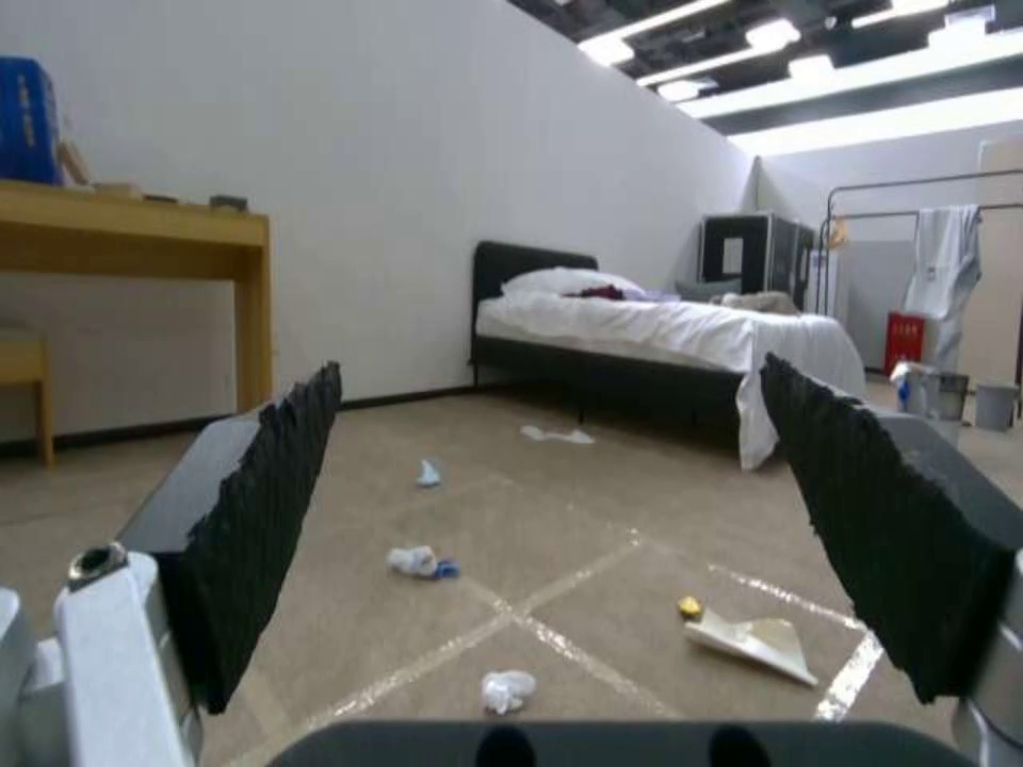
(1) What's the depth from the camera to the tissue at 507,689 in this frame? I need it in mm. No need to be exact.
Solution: 953 millimetres
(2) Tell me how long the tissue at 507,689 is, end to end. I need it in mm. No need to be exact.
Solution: 106 millimetres
